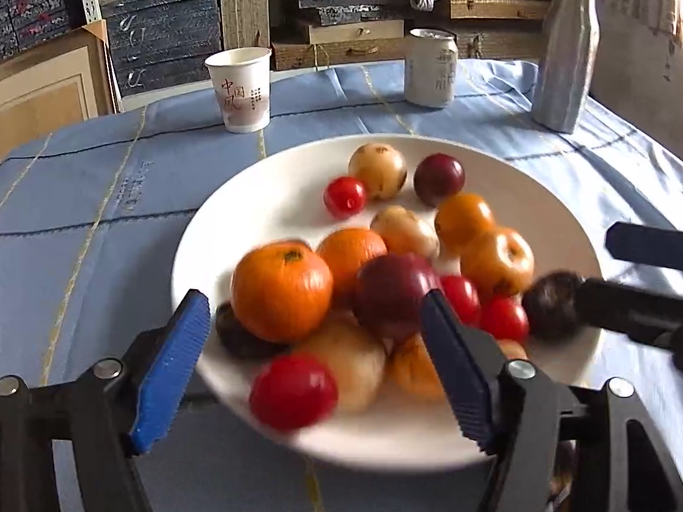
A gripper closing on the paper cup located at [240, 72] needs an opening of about 6 centimetres.
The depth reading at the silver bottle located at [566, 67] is 34 centimetres.
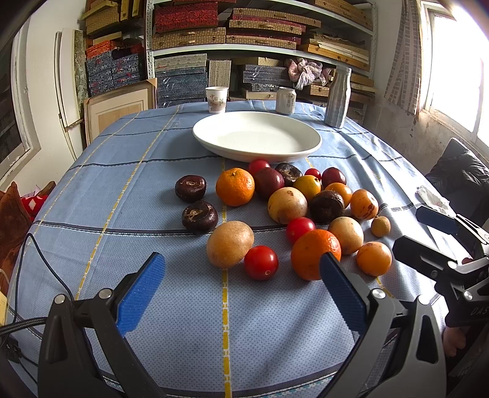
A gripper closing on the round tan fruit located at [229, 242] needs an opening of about 5 centimetres.
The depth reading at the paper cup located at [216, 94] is 50 centimetres.
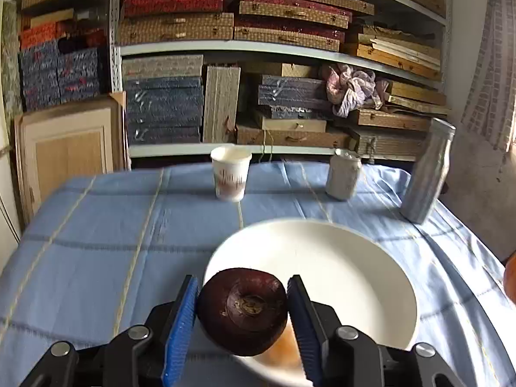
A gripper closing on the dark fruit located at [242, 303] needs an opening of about 4 centimetres.
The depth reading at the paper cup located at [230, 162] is 44 centimetres.
